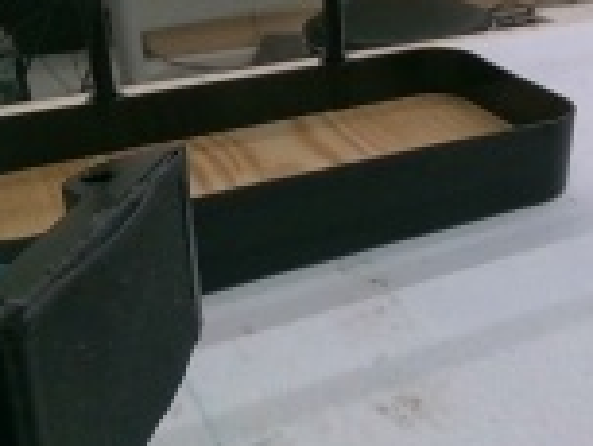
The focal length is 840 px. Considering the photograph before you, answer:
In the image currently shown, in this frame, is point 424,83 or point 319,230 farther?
point 424,83

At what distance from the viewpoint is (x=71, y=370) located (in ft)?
0.25

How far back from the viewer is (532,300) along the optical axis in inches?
9.21

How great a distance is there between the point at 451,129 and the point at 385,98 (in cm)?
3.9

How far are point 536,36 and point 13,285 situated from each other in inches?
17.28

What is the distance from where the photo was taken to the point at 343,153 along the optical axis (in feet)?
1.03

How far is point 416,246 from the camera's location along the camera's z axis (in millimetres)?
267

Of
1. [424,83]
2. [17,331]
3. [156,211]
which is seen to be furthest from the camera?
[424,83]

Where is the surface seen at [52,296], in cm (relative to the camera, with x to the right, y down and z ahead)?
(-1.9, 0.6, 7.3)

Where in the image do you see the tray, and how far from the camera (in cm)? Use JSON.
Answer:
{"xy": [257, 157], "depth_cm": 31.6}

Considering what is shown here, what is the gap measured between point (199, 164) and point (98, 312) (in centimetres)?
23.5

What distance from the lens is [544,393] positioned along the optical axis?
20.0cm

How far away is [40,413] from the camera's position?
0.237 feet

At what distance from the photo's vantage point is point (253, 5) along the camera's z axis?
196.4 cm

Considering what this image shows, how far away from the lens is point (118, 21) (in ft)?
5.96

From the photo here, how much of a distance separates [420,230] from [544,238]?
0.131 feet

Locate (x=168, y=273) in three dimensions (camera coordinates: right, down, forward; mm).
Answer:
(-13, 5, 96)

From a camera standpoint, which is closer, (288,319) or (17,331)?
(17,331)
